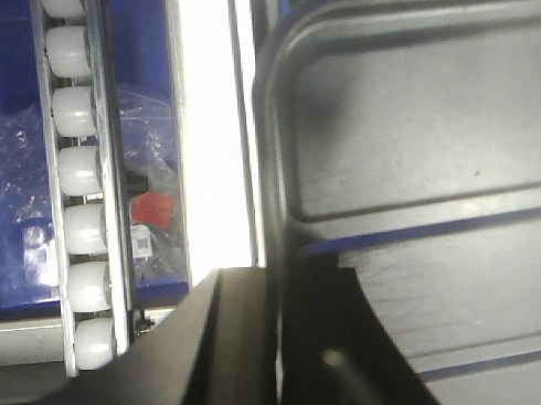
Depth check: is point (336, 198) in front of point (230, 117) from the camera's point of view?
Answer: yep
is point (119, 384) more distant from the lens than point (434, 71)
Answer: nope
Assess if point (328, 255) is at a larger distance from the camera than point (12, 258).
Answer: nope
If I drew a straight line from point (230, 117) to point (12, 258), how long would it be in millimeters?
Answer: My estimate is 644 mm.
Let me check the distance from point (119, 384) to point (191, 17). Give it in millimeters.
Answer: ~224 mm
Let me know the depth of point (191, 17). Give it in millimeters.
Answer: Approximately 264 mm.
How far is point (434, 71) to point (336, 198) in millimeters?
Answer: They're about 34 mm apart.
